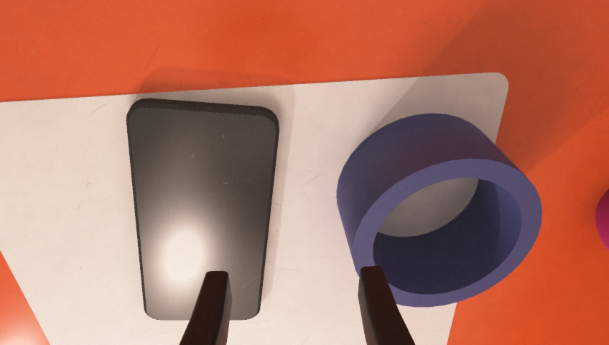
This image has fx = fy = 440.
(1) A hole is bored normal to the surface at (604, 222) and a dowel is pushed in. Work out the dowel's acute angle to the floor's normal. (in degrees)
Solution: 80°.
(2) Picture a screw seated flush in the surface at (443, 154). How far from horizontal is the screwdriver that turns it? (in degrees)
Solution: 0°.
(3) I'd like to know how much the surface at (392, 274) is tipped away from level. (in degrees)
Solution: 90°.
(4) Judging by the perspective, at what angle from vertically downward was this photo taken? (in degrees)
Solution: 33°.
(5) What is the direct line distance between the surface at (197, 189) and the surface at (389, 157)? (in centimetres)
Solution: 10.2cm.
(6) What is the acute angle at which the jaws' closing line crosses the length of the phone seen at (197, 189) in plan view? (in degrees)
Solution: 82°.
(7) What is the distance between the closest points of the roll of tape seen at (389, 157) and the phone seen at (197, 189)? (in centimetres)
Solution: 3.7cm.
